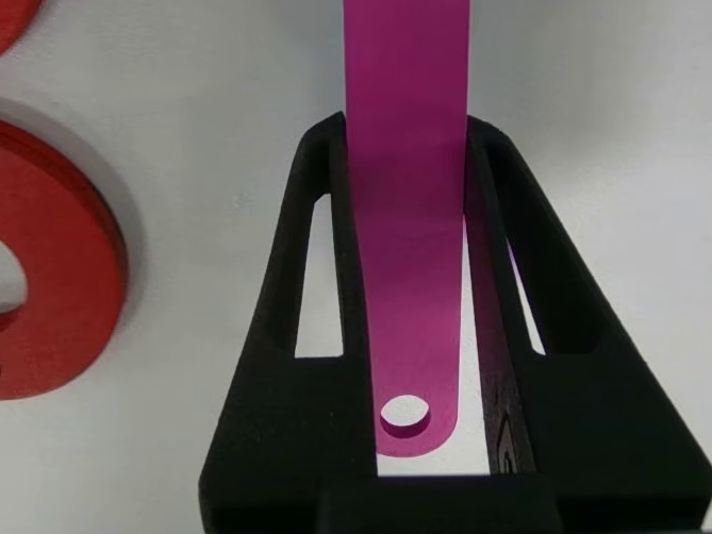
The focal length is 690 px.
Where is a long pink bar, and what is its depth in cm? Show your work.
Pixel: (407, 3)
Endpoints: (346, 124), (466, 124)
Size in pixels = 466 - 346 = 120 px
Actual size ≈ 2.0 cm
Distance from the camera = focal length * actual size / size in pixels = 690 * 2.0 / 120 = 11.5 cm
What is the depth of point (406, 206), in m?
0.12
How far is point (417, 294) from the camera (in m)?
0.13
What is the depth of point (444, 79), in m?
0.11
